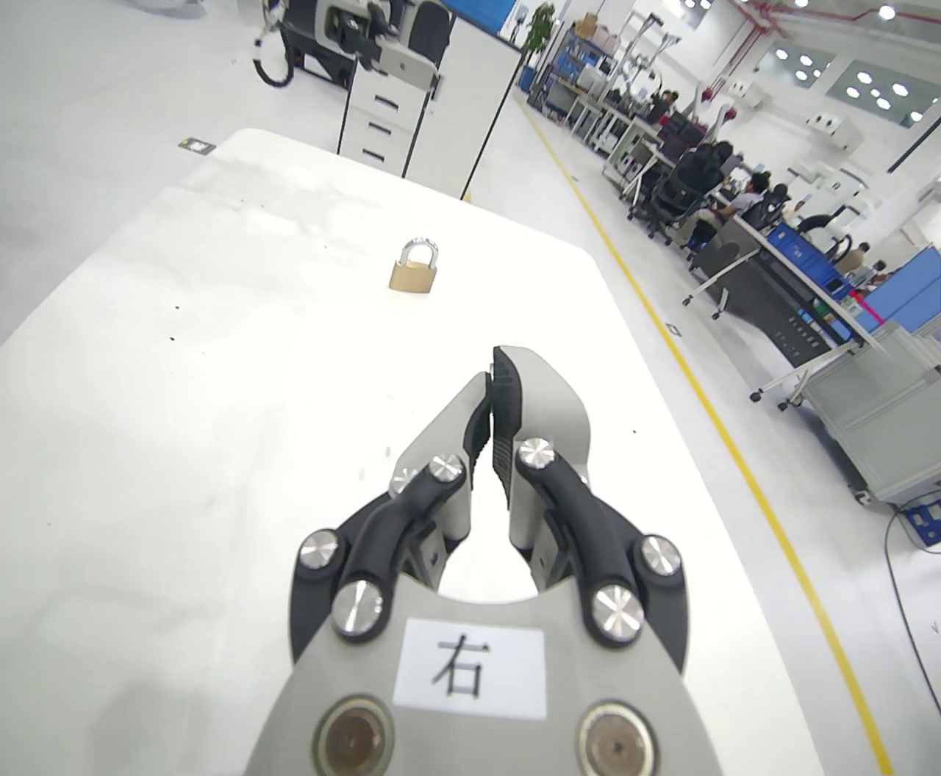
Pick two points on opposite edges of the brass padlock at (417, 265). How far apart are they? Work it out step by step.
Actual size ≈ 4.1 cm
Edge pixels: (397, 260), (436, 270)
Size in pixels = √((436 - 397)² + (270 - 260)²) = 40 px
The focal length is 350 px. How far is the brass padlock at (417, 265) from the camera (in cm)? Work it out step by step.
Depth = focal length · actual size / size in pixels = 350 · 4.1 / 40 = 35.9 cm
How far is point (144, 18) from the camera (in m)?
2.416
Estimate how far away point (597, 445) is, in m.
0.334
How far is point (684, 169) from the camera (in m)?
3.236
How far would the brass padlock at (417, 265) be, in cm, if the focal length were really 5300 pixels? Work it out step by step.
Depth = focal length · actual size / size in pixels = 5300 · 4.1 / 40 = 543.2 cm
